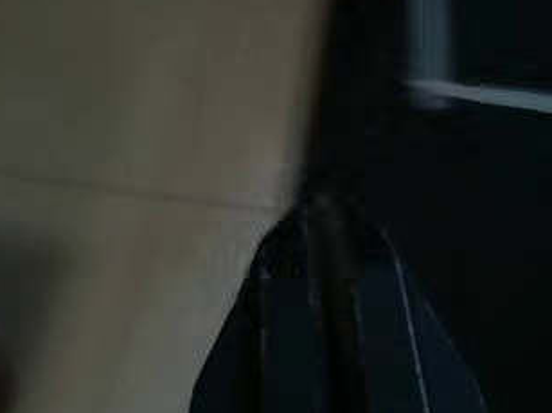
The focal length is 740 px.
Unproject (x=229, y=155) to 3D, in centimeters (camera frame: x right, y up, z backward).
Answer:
(-6.1, 6.8, -95.2)

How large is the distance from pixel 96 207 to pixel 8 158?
0.471 feet

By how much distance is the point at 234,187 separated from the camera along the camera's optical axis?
3.033 ft

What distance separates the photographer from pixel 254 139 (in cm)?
96.7

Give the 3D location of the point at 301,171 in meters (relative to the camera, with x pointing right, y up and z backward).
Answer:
(0.032, 0.046, -0.941)

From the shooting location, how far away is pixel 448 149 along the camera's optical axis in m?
0.966

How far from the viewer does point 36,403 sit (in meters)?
0.797

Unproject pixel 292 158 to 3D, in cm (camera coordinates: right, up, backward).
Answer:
(2.0, 6.3, -95.1)

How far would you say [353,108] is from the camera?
3.288 ft

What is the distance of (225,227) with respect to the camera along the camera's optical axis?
89.4 cm

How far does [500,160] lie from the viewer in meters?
0.959

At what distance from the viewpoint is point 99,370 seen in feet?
2.658

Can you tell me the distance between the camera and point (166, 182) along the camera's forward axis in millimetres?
927
